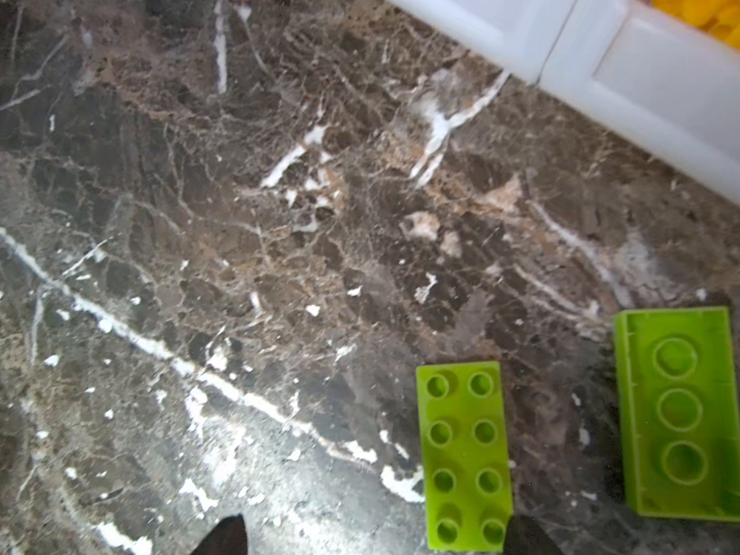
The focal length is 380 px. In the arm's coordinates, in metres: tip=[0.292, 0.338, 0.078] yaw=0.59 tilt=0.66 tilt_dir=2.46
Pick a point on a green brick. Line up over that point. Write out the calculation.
Green brick: at (674, 346)
Spot straight below the gripper: (402, 475)
Error right in the picture ~ 0.095 m
Error up in the picture ~ 0.046 m
Picture right, in the arm's axes = (cos(yaw), sin(yaw)) = (cos(0.59), sin(0.59)) = (0.831, 0.556)
Picture up, in the arm's axes = (-sin(yaw), cos(yaw)) = (-0.556, 0.831)
Move = error right * picture right + error up * picture up = 0.095 * (0.831, 0.556) + 0.046 * (-0.556, 0.831) = (0.053, 0.091) m
New position = tip + move = (0.292, 0.338) + (0.053, 0.091) = (0.345, 0.429) m
Distance to move = sqrt(0.053**2 + 0.091**2) = 0.105 m
Already lined up (within 0.02 m)? 0.105 >= 0.02, so no
